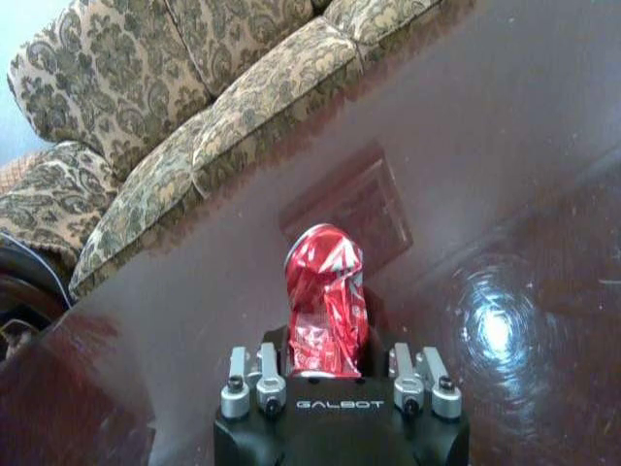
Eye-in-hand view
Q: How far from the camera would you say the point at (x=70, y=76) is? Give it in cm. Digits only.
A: 134.1
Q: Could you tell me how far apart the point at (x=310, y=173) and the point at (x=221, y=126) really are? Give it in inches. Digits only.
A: 24.7
